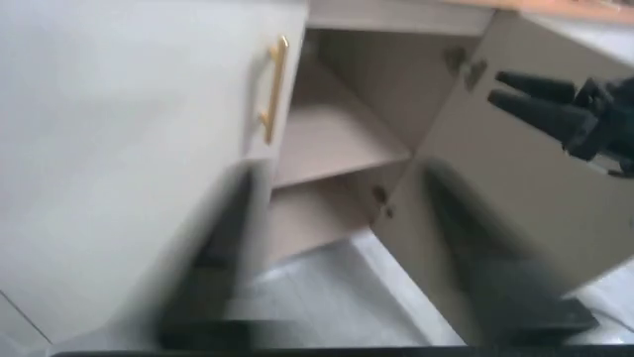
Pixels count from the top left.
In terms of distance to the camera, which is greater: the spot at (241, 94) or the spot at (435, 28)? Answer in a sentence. Of the spot at (241, 94) and the spot at (435, 28), the one sitting further away is the spot at (435, 28).
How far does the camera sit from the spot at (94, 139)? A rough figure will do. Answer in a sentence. The spot at (94, 139) sits 35 cm from the camera.
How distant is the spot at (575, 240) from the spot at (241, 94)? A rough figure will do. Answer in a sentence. The distance of the spot at (241, 94) from the spot at (575, 240) is about 61 cm.
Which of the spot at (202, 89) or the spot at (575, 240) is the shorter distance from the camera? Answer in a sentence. The nearer to the camera, of the spot at (202, 89) and the spot at (575, 240), is the spot at (202, 89).
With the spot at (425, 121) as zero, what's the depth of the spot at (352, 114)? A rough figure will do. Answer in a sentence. Along the viewing axis, the spot at (352, 114) lies beyond the spot at (425, 121) by 11 cm.
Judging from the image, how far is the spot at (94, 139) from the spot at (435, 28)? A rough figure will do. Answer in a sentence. The spot at (94, 139) and the spot at (435, 28) are 48 cm apart.
